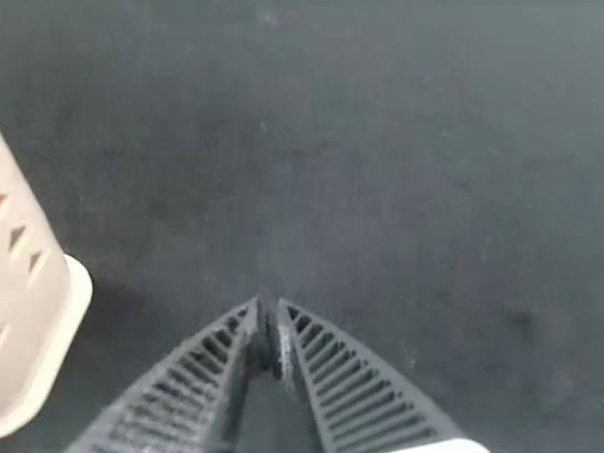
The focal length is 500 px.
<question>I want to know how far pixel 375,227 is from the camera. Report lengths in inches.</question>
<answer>9.3 inches.</answer>
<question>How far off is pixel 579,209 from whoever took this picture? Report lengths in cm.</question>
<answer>Its depth is about 25.2 centimeters.</answer>
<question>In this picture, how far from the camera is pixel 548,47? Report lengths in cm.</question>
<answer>31.2 centimeters or so.</answer>
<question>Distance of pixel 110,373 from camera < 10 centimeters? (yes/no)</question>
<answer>no</answer>
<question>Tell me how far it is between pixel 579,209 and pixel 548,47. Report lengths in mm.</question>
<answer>About 120 millimeters apart.</answer>
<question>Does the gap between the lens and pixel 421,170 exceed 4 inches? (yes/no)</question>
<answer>yes</answer>
